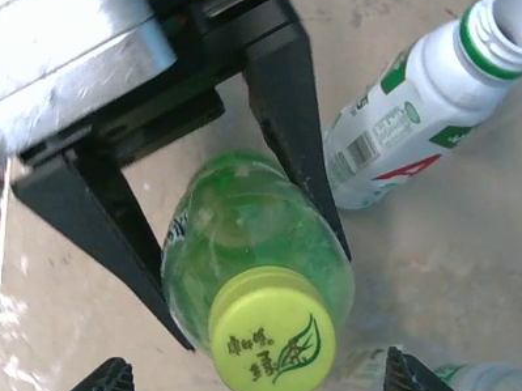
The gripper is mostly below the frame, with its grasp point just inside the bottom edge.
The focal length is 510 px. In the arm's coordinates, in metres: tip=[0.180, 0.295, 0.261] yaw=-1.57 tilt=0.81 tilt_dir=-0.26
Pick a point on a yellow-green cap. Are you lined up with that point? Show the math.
Yellow-green cap: pixel (271, 335)
Spot straight below the gripper: (235, 378)
Error right in the picture ≈ 0.008 m
Error up in the picture ≈ 0.010 m
Picture right, in the arm's axes = (cos(yaw), sin(yaw)) = (cos(-1.57), sin(-1.57)) = (0.001, -1.000)
Picture up, in the arm's axes = (-sin(yaw), cos(yaw)) = (1.000, 0.001)
Move = error right × picture right + error up × picture up = 0.008 × (0.001, -1.000) + 0.010 × (1.000, 0.001) = (0.010, -0.008) m
Target = tip + move = (0.180, 0.295) + (0.010, -0.008) = (0.190, 0.287) m
Length of the move = √(0.010² + (-0.008)²) = 0.013 m
Lined up (within 0.02 m)? 0.013 < 0.02, so yes
